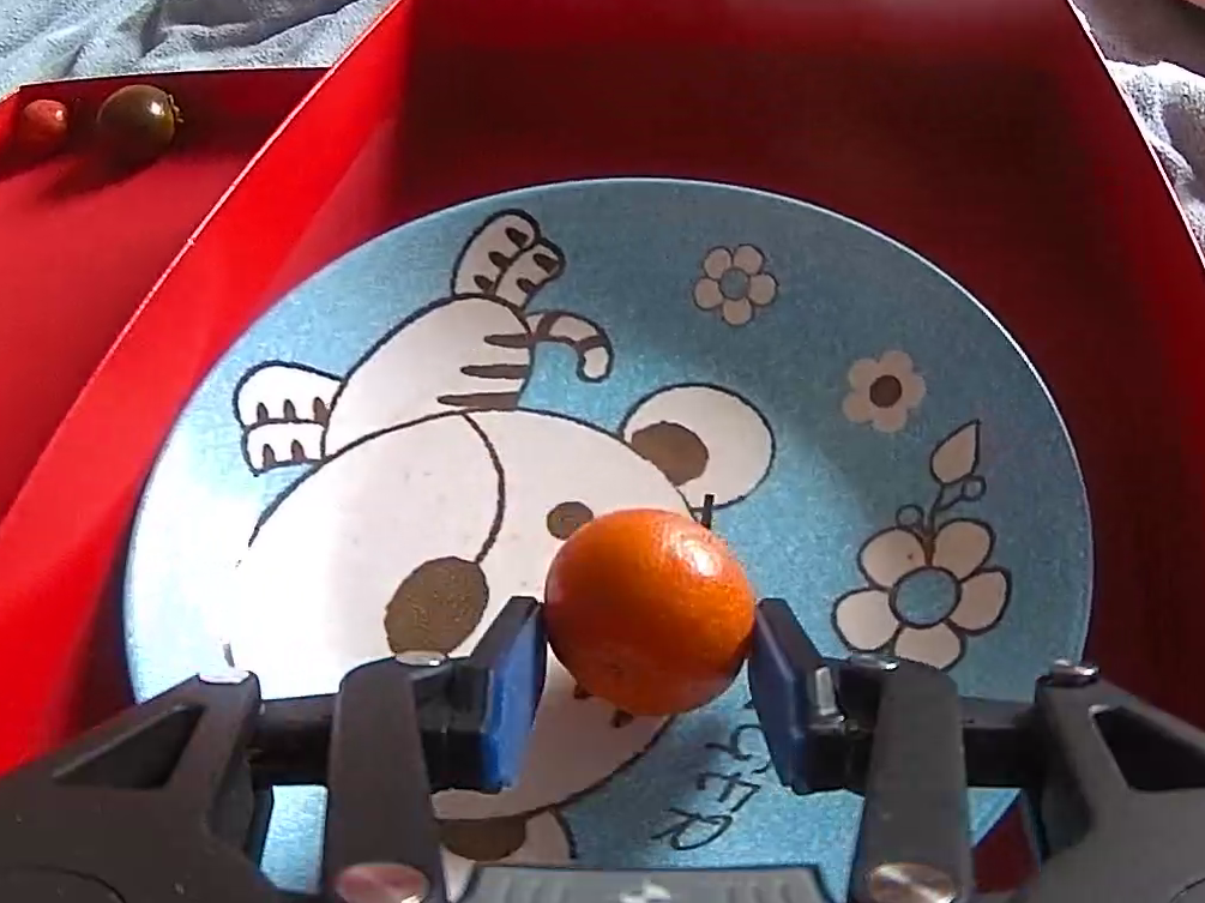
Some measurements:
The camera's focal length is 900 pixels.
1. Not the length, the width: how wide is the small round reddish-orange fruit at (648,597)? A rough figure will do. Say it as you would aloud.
Three centimetres.
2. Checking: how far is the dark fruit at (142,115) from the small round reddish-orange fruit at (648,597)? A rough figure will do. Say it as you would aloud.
Thirty-five centimetres.
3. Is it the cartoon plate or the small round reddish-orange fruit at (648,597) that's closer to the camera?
The small round reddish-orange fruit.
